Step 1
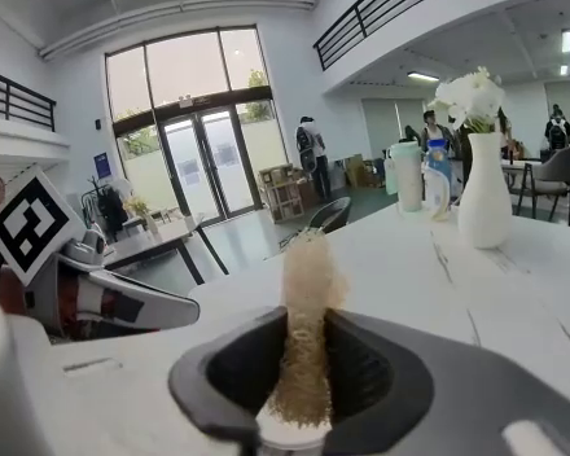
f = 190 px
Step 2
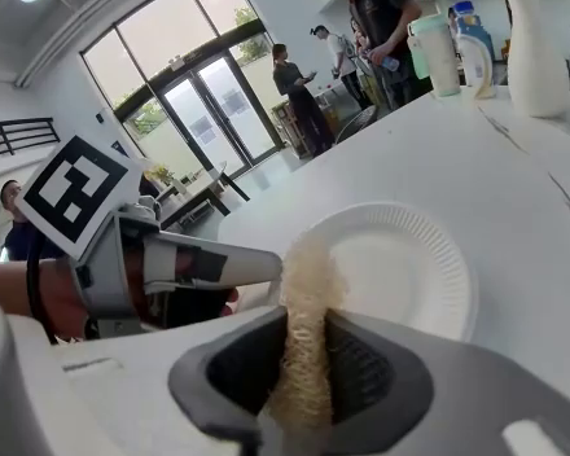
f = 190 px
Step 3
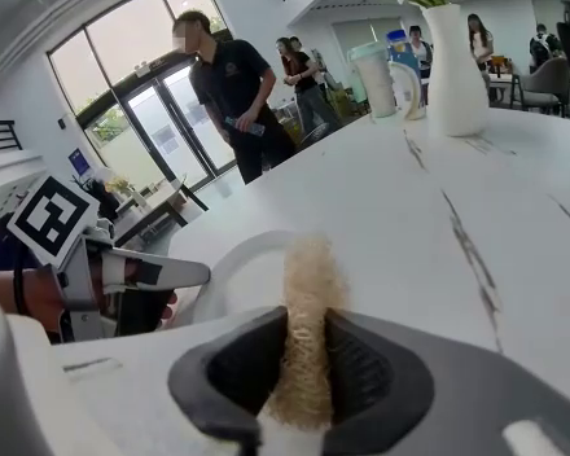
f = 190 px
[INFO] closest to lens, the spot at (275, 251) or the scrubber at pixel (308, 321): The scrubber at pixel (308, 321).
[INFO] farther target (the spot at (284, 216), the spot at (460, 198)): The spot at (284, 216).
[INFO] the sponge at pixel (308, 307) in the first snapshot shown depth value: 0.09m.
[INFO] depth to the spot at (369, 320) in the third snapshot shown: 0.08m.
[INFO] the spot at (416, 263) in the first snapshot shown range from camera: 0.29m.
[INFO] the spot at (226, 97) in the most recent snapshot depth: 1.00m.
